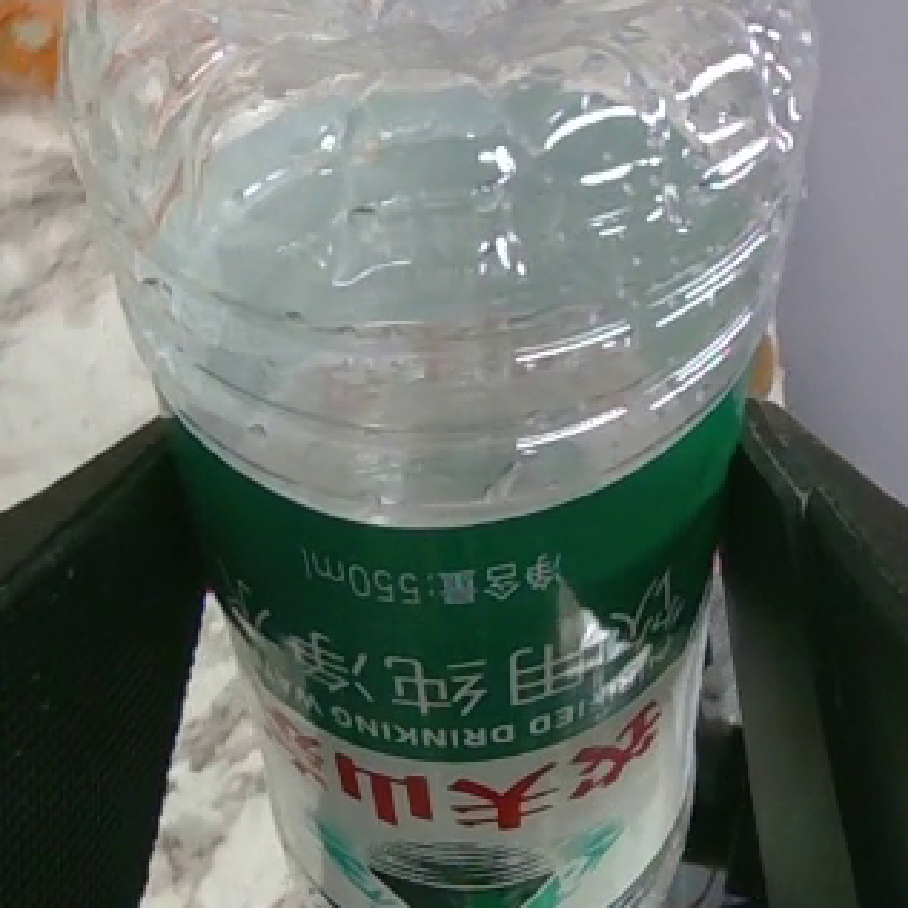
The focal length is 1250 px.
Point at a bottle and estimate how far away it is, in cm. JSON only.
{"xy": [436, 81], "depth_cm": 9.5}
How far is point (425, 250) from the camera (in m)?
0.09
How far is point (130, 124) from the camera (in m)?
0.10
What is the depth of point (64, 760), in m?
0.10
